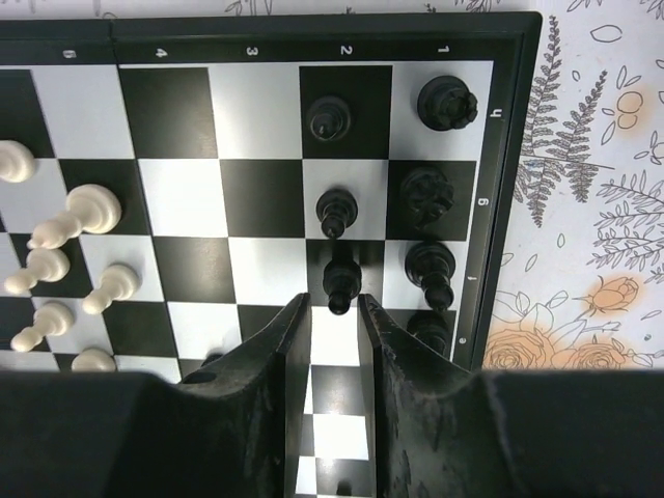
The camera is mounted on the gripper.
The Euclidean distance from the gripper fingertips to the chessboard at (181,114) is 8.8cm.
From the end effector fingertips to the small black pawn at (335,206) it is 3.6cm.
